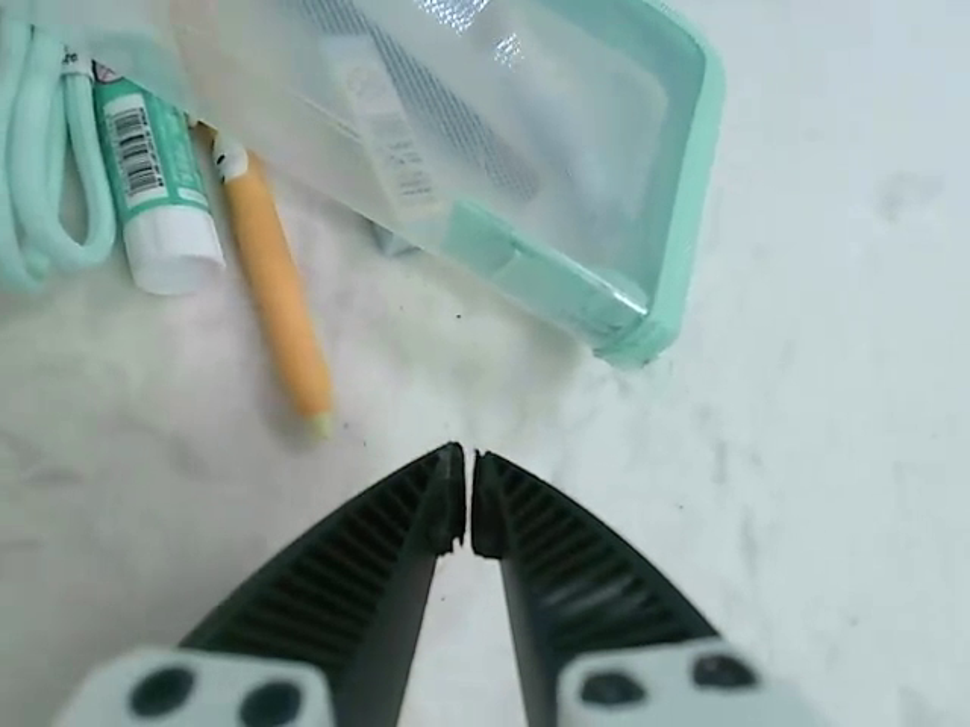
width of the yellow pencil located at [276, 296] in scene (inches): 0.5
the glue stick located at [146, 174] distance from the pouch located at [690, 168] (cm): 13.4
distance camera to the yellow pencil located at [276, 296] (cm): 16.0
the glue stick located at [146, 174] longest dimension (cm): 4.7
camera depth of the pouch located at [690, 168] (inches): 7.3
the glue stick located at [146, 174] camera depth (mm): 148
